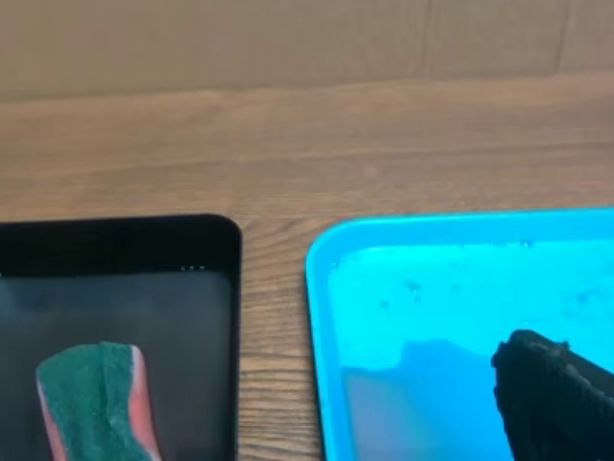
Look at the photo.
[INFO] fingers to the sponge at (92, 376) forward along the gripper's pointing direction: 4 in.
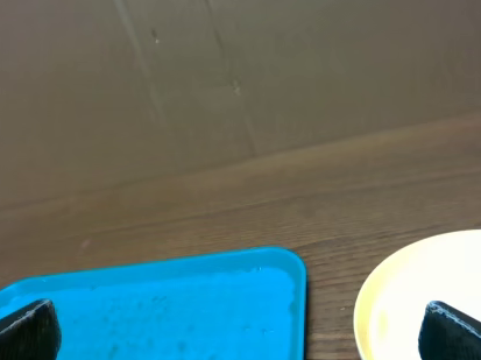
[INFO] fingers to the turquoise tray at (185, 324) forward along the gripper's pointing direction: 8 in.
